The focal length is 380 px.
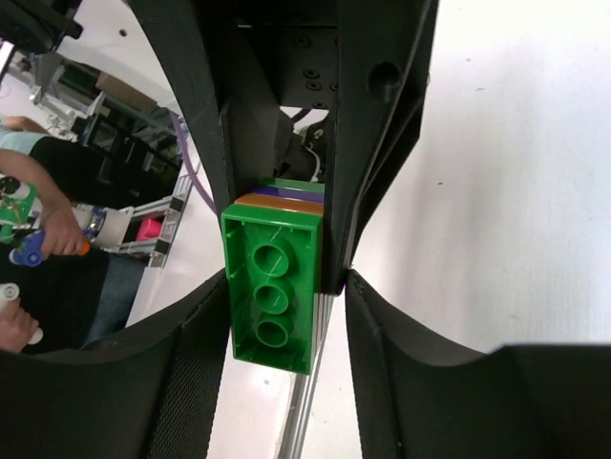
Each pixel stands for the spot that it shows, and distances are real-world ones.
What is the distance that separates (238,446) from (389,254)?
31.3cm

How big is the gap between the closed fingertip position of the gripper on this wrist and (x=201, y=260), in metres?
0.621

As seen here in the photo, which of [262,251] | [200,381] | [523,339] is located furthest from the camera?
[523,339]

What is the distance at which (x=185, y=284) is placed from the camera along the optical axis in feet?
2.461

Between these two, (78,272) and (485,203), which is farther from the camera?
(78,272)

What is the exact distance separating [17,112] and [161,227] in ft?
7.605

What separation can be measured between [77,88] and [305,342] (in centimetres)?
354.1

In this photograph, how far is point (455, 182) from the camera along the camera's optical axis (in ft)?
1.289

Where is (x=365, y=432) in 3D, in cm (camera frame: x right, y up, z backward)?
(1.5, -5.0, -9.4)

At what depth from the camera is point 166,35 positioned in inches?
4.08

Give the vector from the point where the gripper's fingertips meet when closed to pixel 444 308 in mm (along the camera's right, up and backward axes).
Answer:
(138, -53, -204)

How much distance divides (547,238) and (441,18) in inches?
13.68

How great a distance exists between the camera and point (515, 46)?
1.310 feet

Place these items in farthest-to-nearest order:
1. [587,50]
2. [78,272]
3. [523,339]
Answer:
[78,272] → [587,50] → [523,339]

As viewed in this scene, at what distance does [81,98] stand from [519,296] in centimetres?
338.5

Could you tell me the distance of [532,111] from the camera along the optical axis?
1.179ft

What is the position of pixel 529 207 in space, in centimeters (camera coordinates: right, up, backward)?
(19.9, 2.5, -33.0)

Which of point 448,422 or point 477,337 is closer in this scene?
point 448,422

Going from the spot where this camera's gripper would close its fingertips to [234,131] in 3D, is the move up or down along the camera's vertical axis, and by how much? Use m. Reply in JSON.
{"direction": "up", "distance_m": 0.051}

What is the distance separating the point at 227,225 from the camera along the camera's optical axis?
0.123m

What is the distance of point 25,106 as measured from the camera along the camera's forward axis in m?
2.487

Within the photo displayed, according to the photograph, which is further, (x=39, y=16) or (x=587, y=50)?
(x=587, y=50)

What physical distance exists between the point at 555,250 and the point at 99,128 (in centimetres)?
251.0

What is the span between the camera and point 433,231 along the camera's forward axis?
0.390m

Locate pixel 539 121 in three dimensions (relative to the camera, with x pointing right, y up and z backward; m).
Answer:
(0.222, 0.107, -0.350)

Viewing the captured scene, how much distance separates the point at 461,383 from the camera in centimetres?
4.5

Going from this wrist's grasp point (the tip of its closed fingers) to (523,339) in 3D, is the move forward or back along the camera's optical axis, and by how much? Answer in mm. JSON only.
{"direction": "forward", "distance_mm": 148}
